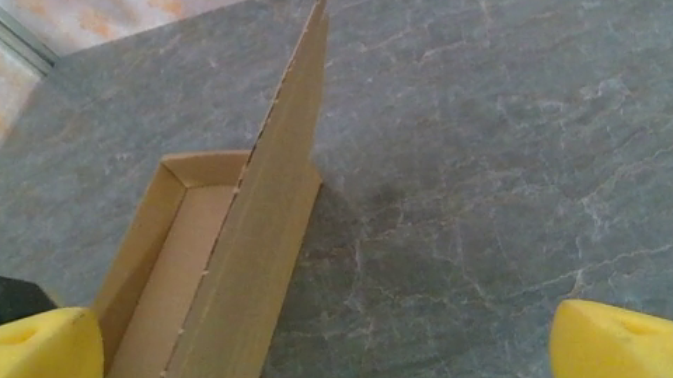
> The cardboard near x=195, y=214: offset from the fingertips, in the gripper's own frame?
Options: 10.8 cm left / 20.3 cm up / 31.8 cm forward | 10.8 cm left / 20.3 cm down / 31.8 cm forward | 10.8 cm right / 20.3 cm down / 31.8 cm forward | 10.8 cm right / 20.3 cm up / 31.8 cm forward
10.8 cm left / 20.3 cm down / 31.8 cm forward
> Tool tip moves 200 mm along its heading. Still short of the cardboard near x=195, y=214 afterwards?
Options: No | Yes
Yes
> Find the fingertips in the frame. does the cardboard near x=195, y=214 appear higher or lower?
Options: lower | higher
higher
